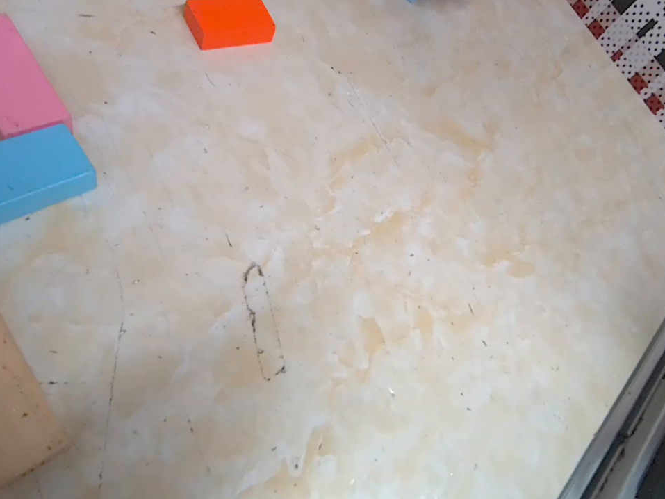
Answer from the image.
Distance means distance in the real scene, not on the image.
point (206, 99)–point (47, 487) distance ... 19.7 centimeters
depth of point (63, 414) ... 19.1 centimeters
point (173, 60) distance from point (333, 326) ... 17.3 centimeters
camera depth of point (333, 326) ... 25.1 centimeters
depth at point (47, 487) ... 17.9 centimeters
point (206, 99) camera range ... 28.0 centimeters
